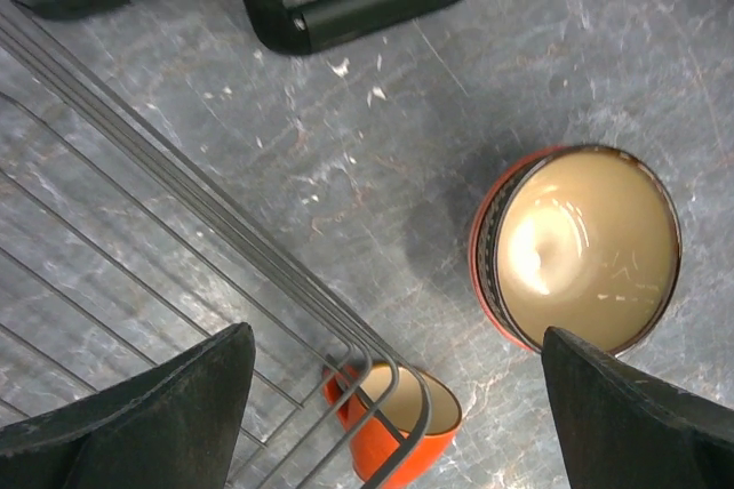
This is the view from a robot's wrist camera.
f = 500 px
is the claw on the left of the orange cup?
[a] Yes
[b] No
b

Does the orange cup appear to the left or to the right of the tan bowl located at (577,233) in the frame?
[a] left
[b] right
a

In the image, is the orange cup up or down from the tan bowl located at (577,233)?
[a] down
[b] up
a

